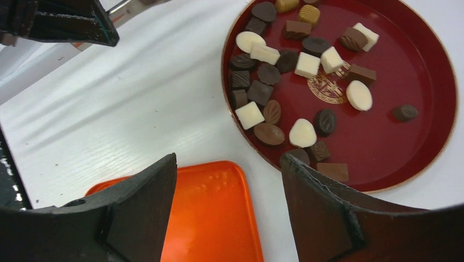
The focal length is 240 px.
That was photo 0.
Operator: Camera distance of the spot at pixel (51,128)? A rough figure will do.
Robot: It's roughly 11 inches from the lens.
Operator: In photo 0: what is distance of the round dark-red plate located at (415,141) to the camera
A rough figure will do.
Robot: The round dark-red plate located at (415,141) sits about 12 inches away.
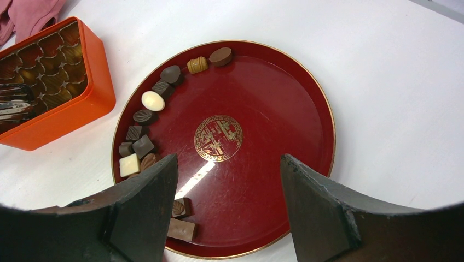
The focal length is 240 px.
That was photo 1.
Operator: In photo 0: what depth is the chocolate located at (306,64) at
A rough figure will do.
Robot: 12 inches.
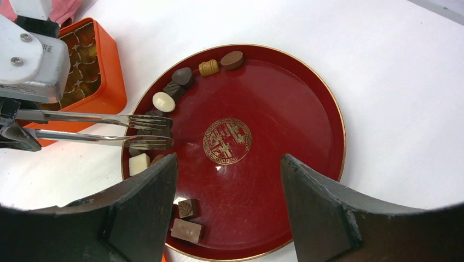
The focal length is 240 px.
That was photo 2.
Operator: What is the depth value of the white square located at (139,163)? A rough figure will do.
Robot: Maybe 13 inches.
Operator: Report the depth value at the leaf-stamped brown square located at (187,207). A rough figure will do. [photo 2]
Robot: I'd say 12 inches.
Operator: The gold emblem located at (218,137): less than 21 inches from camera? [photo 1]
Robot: Yes.
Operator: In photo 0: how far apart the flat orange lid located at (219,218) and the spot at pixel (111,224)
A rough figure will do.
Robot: Just about 8 inches.
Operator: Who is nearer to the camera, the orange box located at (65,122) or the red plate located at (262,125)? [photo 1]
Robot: the red plate
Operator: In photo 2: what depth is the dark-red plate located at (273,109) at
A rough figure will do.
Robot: 13 inches from the camera.
